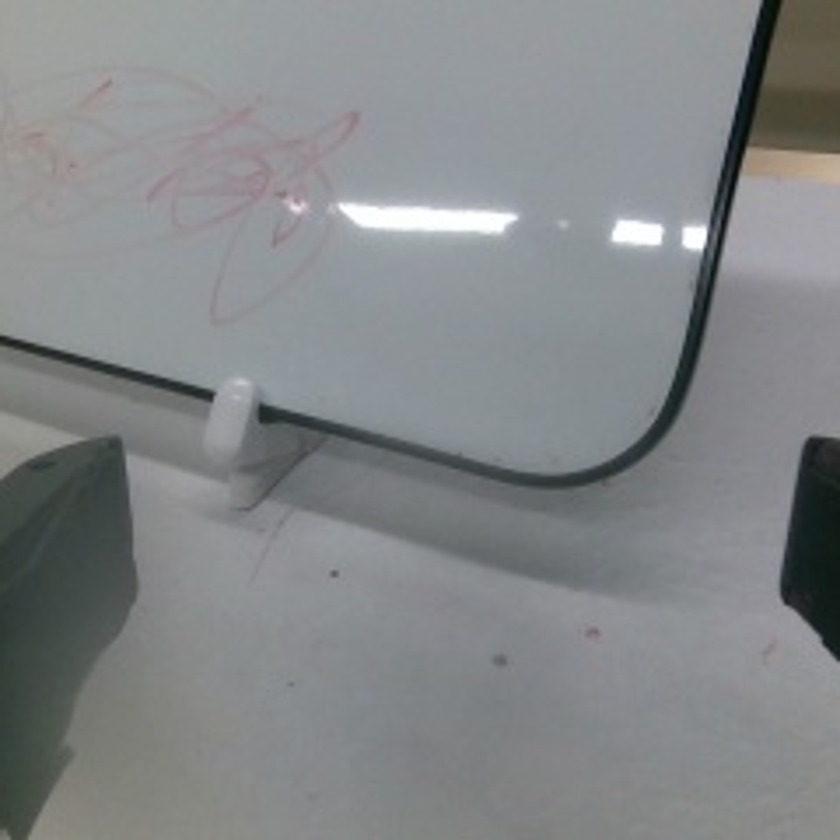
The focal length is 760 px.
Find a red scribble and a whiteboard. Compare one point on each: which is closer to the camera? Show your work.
Red scribble: pixel (106, 162), depth ~ 22.8 cm
Whiteboard: pixel (369, 201), depth ~ 19.2 cm
Depths: 19.2 < 22.8
Answer: whiteboard
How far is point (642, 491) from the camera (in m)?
0.20
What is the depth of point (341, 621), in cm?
17.7
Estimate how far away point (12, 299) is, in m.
0.24
